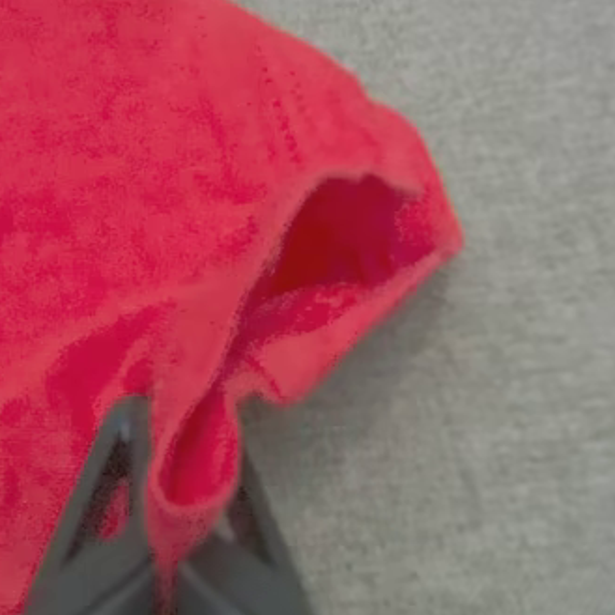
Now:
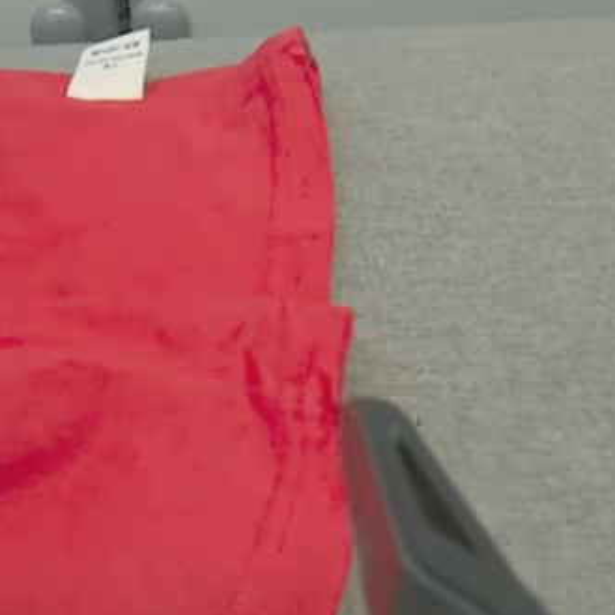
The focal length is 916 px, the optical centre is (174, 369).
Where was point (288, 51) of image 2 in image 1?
moved
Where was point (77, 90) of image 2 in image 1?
moved
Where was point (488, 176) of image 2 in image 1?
out of view
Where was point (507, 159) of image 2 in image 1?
out of view
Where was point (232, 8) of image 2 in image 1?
out of view
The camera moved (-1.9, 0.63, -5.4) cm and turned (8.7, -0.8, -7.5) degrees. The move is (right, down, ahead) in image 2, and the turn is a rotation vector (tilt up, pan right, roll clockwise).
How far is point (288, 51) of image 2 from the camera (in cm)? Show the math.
Same point in image 1: it moved, so can't triangulate
Depth ≈ 28.2 cm
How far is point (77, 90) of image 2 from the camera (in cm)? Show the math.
Same point in image 1: it moved, so can't triangulate
Depth ≈ 29.9 cm
